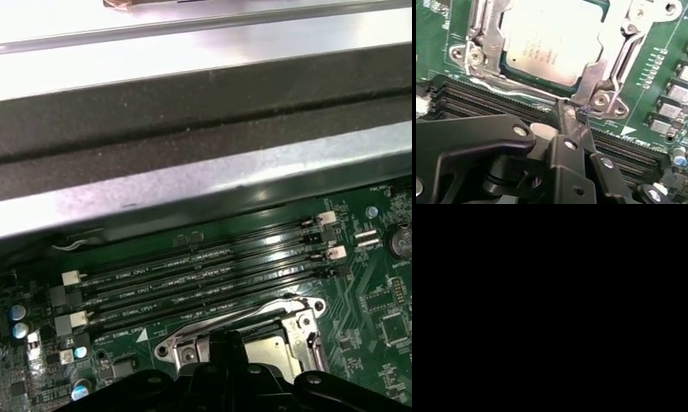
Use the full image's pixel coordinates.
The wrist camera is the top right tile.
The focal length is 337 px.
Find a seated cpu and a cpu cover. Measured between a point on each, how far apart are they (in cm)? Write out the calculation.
Seated cpu: at (554, 35), depth ≈ 15.9 cm
Cpu cover: at (605, 82), depth ≈ 17.0 cm
Difference in the image plane ≈ 3.3 cm
Depth difference = 17.0 - 15.9 = 1.1 cm
Total distance = √(difference in the image plane² + depth difference²) = √(3.3² + 1.1²) = 3.5 cm
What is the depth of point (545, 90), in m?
0.180
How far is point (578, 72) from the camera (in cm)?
16.8
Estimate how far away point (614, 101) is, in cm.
17.7
